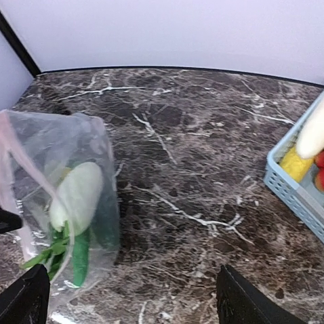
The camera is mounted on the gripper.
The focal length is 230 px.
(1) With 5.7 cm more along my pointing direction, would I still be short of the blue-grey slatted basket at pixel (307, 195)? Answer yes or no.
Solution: yes
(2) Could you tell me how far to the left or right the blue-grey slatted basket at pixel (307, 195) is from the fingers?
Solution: right by 233 mm
